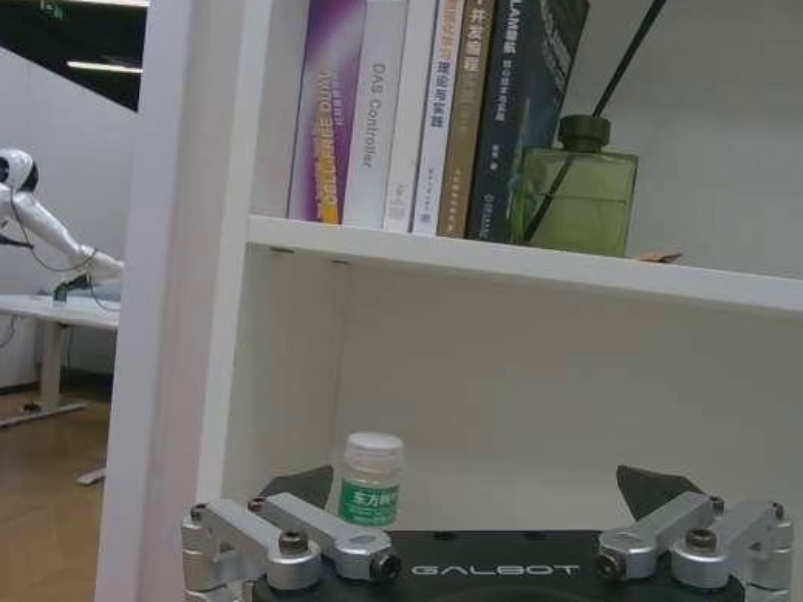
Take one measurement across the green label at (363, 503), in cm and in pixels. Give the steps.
Real size ~ 3.9 cm
Edge pixels: (341, 501), (396, 508)
Size in pixels = sqrt((396 - 341)**2 + (508 - 501)**2) = 55 px
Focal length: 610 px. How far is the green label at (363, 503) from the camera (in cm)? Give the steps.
Depth = focal length * real size / size in pixels = 610 * 3.9 / 55 = 43.3 cm
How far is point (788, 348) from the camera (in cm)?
57.8
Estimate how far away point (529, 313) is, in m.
0.609
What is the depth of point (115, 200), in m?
4.569
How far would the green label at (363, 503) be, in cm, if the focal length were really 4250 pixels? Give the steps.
Depth = focal length * real size / size in pixels = 4250 * 3.9 / 55 = 301.4 cm
